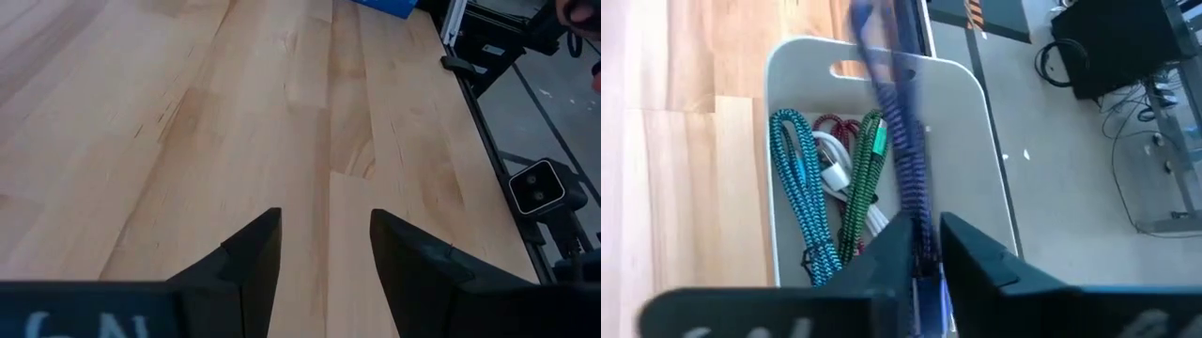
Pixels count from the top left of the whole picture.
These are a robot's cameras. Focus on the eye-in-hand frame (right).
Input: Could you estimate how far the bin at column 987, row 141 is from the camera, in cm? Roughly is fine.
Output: about 20 centimeters
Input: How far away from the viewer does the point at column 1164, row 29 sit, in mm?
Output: about 1683 millimeters
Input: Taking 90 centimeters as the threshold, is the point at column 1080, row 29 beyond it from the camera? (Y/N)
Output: Y
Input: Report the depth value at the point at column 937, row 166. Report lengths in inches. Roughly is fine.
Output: about 10 inches
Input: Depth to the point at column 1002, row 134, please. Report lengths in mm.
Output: about 1667 millimeters
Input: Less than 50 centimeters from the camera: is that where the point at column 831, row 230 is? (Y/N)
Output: Y
